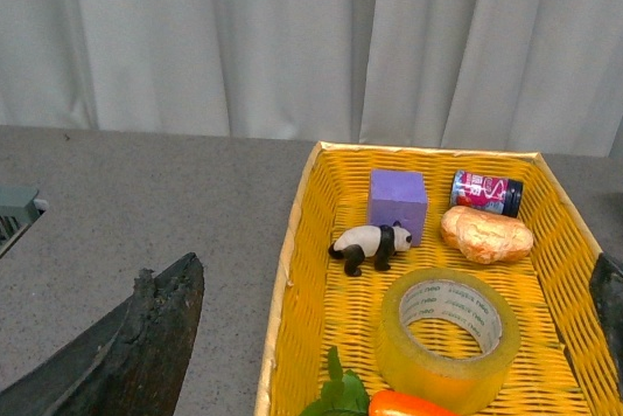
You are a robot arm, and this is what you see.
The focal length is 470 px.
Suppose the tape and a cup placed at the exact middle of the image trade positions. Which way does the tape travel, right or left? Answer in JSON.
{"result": "left"}
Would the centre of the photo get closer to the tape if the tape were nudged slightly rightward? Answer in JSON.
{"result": "no"}
